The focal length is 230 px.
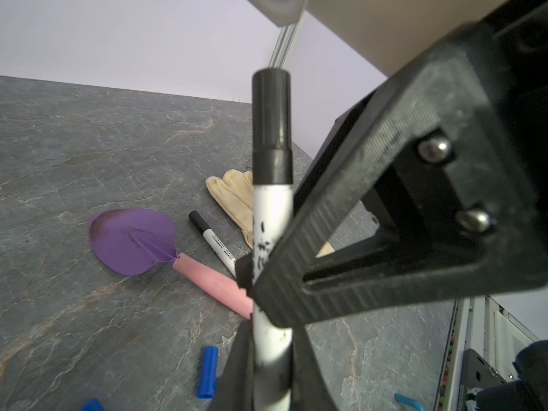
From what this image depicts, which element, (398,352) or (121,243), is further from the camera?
(398,352)

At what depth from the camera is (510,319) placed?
49.4cm

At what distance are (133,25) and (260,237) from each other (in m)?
0.565

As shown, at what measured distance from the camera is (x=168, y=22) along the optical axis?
0.474 metres

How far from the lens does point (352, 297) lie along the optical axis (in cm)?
6.8

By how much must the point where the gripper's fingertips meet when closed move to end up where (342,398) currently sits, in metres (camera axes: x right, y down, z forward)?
(0.074, 0.135, 0.148)

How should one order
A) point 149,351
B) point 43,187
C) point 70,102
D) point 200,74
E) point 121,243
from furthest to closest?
1. point 200,74
2. point 70,102
3. point 43,187
4. point 121,243
5. point 149,351

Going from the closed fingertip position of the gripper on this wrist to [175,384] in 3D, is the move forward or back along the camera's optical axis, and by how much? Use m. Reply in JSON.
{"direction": "forward", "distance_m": 0.097}

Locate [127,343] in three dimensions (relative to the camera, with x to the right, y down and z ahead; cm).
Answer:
(-12.6, 11.1, 19.6)

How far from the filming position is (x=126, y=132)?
38.4cm

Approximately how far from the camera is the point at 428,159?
62 millimetres

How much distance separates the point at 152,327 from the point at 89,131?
1.010ft

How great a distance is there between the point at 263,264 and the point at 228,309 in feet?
0.681

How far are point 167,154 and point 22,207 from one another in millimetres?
197

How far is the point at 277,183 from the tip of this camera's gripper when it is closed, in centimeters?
6.1

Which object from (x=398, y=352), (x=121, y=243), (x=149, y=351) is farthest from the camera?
(x=398, y=352)

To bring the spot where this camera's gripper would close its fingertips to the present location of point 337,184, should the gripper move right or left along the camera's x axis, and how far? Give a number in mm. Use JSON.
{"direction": "right", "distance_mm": 21}

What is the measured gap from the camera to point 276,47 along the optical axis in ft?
2.305

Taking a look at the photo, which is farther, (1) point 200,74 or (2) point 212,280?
(1) point 200,74

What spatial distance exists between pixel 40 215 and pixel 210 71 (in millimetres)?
506

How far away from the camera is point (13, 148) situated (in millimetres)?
273

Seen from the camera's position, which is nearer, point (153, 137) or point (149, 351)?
point (149, 351)

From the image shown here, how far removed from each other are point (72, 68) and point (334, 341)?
59.9cm

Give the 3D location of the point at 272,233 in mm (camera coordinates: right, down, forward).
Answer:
(0, 8, 72)

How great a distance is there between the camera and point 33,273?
19.9 centimetres

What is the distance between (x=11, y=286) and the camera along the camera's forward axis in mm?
187

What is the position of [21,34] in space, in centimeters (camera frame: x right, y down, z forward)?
(-39.8, -25.1, 34.6)
